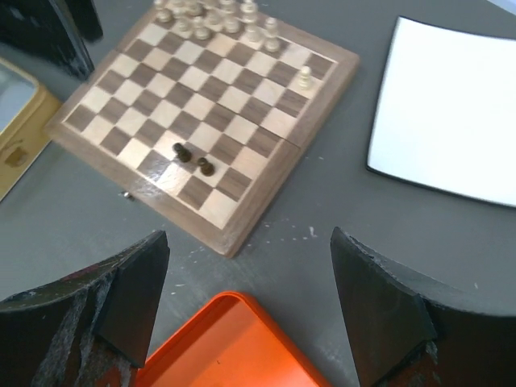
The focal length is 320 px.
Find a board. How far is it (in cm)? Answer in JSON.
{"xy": [222, 97], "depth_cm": 37.8}
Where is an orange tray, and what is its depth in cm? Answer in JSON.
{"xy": [230, 346], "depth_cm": 31.7}
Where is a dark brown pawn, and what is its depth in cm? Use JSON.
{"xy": [206, 167], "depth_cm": 33.8}
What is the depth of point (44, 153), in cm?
40.9
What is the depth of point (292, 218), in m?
0.35
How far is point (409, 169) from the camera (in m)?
0.34
